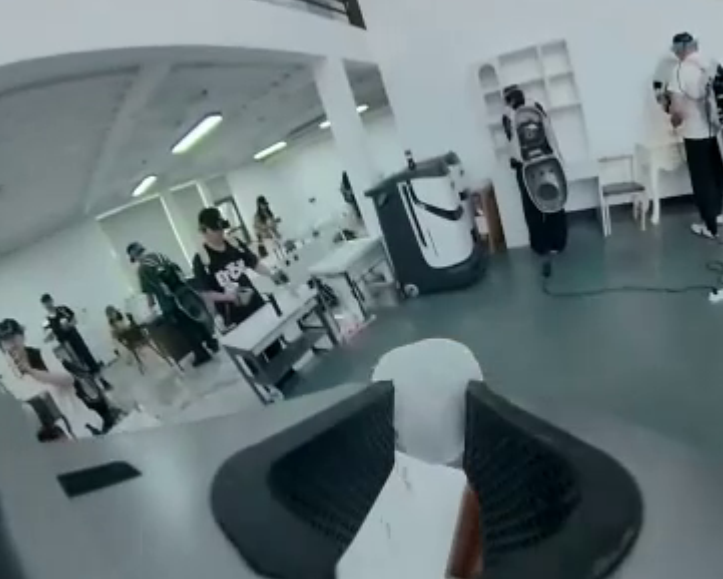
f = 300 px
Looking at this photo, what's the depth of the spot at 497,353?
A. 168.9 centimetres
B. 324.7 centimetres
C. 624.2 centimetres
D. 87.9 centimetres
A.
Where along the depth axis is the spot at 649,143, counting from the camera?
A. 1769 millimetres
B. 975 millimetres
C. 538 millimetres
A.
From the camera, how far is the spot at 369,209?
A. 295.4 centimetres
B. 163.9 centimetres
A.
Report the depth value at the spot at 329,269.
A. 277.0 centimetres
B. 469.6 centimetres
A.
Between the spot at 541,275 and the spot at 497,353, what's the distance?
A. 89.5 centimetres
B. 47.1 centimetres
A.
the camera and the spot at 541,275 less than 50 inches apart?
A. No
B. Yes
A.
